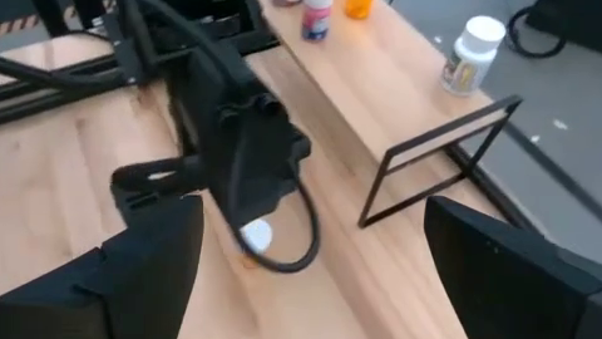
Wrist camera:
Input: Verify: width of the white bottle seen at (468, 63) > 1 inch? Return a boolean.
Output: true
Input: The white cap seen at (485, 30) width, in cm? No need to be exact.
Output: About 5 centimeters, judging by the image.
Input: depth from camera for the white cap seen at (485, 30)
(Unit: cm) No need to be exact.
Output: The camera is 48 centimeters from the white cap seen at (485, 30).
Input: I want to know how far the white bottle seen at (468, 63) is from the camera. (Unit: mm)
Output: The depth is 500 millimeters.
